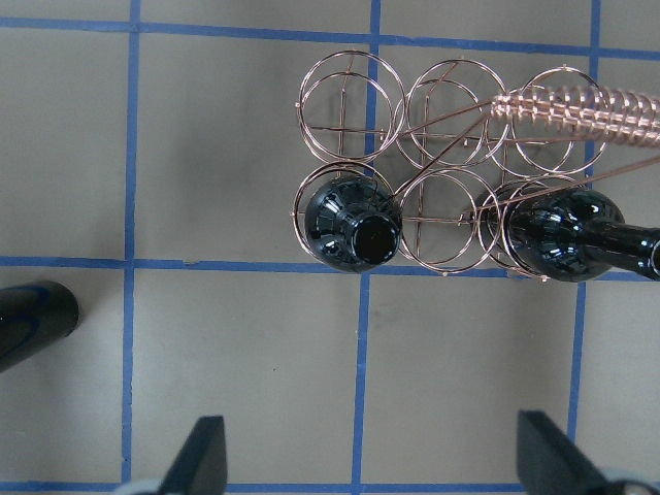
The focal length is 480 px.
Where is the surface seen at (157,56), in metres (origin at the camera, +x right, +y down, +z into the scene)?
(-0.179, -0.188, 0.476)

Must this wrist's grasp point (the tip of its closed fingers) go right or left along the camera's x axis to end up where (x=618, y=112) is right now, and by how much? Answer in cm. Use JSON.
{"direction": "right", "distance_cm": 9.9}

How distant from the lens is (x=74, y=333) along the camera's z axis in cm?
48.8

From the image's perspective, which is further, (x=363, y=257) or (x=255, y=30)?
(x=255, y=30)

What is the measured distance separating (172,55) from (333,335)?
12.95 inches

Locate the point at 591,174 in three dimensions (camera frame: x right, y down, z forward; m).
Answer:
(0.273, -0.075, 0.510)

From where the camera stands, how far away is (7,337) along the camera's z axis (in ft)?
1.213

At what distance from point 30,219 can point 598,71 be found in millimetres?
607

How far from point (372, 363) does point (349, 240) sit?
0.289 meters

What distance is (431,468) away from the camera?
51.7 centimetres

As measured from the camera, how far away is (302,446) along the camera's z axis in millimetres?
508

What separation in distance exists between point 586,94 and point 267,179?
350 millimetres

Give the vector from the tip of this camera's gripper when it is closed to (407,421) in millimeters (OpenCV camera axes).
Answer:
(66, 130, 353)

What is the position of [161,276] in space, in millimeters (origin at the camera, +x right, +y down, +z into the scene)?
(-179, 33, 490)

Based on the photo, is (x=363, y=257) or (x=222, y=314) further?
(x=222, y=314)

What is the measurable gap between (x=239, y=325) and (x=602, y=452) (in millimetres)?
425

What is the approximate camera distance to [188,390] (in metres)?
0.498

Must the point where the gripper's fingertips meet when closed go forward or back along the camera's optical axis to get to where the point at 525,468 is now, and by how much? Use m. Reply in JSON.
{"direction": "back", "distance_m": 0.020}

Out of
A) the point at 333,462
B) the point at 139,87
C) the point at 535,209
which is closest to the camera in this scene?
the point at 535,209

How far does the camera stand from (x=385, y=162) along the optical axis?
1.626ft

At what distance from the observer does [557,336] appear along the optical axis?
0.517 m

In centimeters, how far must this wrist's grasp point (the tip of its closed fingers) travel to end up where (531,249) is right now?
24.9

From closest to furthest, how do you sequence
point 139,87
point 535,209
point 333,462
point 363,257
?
point 363,257 → point 535,209 → point 139,87 → point 333,462

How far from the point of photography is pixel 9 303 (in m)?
0.393

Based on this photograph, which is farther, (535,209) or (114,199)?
(114,199)

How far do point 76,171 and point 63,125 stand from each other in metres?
0.048

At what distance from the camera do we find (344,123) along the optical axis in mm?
492
